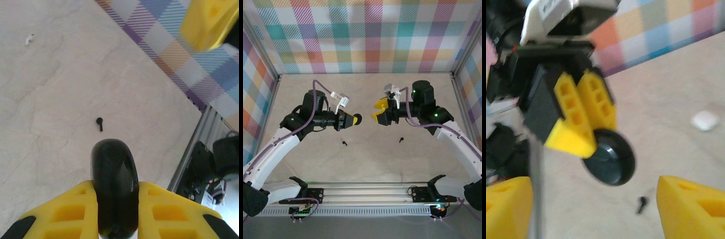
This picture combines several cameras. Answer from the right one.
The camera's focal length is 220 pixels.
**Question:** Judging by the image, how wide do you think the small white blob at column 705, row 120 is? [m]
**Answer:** 0.050 m

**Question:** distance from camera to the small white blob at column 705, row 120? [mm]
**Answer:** 473 mm

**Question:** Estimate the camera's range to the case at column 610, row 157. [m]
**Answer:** 0.162 m

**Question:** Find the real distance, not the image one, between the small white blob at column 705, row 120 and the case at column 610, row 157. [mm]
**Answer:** 389 mm

